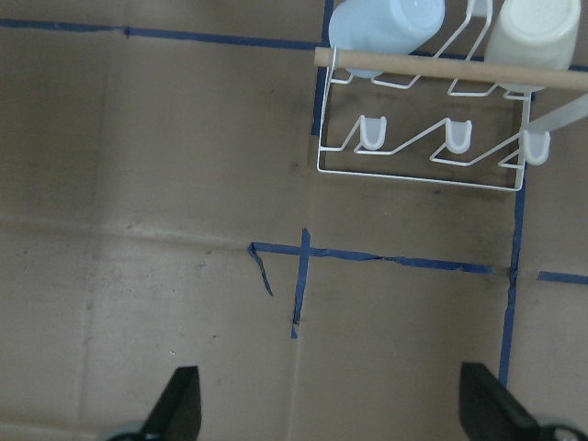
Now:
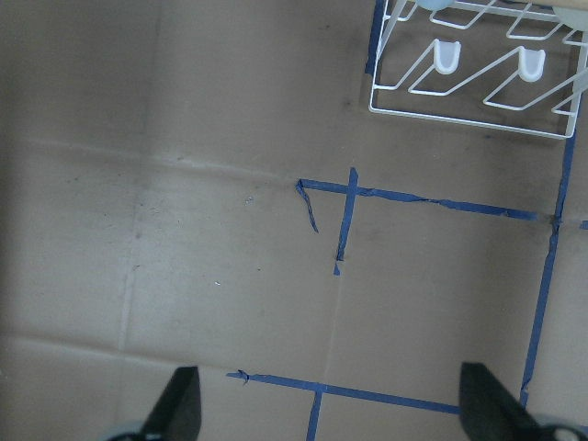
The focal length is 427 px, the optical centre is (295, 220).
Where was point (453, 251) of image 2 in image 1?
[410, 309]
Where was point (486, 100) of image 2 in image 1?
[433, 157]
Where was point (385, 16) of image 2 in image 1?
[328, 80]
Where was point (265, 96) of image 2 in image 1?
[213, 161]
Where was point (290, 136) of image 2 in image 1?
[240, 200]
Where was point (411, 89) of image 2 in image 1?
[356, 150]
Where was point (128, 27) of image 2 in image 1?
[74, 98]
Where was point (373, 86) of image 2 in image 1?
[319, 148]
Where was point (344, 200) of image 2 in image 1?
[298, 262]
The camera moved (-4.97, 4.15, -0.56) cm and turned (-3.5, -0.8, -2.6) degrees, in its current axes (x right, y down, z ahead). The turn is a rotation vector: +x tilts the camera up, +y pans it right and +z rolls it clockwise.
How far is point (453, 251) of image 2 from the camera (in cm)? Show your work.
In image 1: (410, 309)
Lens distortion: small
Corrected for the turn = (410, 309) rotated by (3.5, 0.8, 2.6) degrees = (412, 288)
Parallax in x = 412 − 453 = -41 px
Pixels from centre = 412 − 295 = 117 px
Depth = (focal length × move right − pixels from centre × move ahead) / parallax = (427 × (-4.97) − 117 × (-0.56)) / (-41) = (-2122.19 − (-65.52)) / (-41) = -2056.67 / (-41) = 50.2 cm
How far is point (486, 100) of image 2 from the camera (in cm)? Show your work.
In image 1: (433, 157)
Lens distortion: small
Corrected for the turn = (433, 157) rotated by (3.5, 0.8, 2.6) degrees = (444, 136)
Parallax in x = 444 − 486 = -42 px
Pixels from centre = 444 − 295 = 149 px
Depth = (focal length × move right − pixels from centre × move ahead) / parallax = (427 × (-4.97) − 149 × (-0.56)) / (-42) = (-2122.19 − (-83.44)) / (-42) = -2038.75 / (-42) = 48.5 cm
